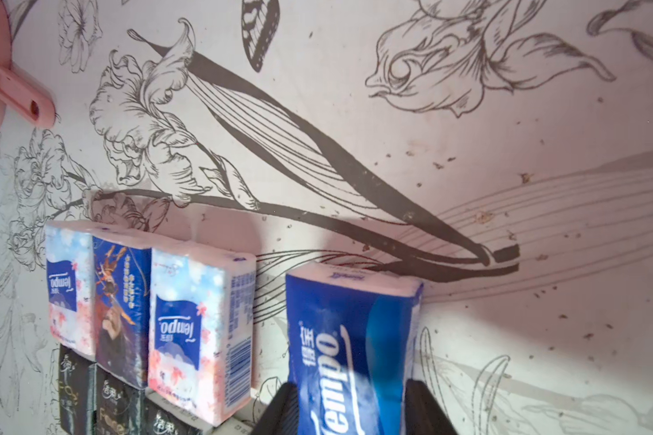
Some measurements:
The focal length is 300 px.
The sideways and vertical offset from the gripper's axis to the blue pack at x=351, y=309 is 1 millimeter left and 20 millimeters up.
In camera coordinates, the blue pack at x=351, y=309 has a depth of 101 millimeters.
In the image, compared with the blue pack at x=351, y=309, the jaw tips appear lower.
